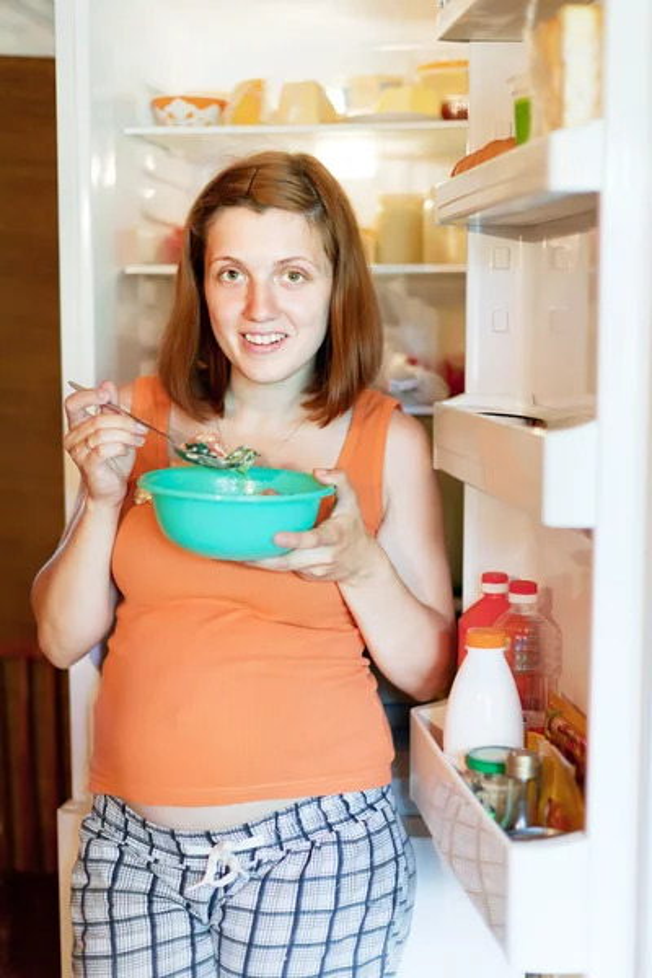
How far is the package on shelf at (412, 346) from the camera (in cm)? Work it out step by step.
Edges: (396, 281), (415, 411)
Physical size ~ 24.5 cm
Size in pixels = sqrt((415 - 396)**2 + (411 - 281)**2) = 131 px
Focal length ~ 1200 px
Distance from the camera = focal length * physical size / size in pixels = 1200 * 24.5 / 131 = 224.4 cm
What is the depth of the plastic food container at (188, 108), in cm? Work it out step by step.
Edges: (151, 109), (225, 109)
Physical size ~ 12.8 cm
Size in pixels = 225 - 151 = 74 px
Distance from the camera = focal length * physical size / size in pixels = 1200 * 12.8 / 74 = 207.6 cm
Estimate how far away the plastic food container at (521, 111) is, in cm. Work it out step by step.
Edges: (520, 76), (524, 143)
Physical size ~ 5.7 cm
Size in pixels = sqrt((524 - 520)**2 + (143 - 76)**2) = 67 px
Distance from the camera = focal length * physical size / size in pixels = 1200 * 5.7 / 67 = 102.1 cm
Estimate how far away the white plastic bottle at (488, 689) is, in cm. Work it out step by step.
Edges: (497, 628), (457, 767)
Physical size ~ 14.4 cm
Size in pixels = sqrt((497 - 457)**2 + (767 - 628)**2) = 145 px
Distance from the camera = focal length * physical size / size in pixels = 1200 * 14.4 / 145 = 119.2 cm
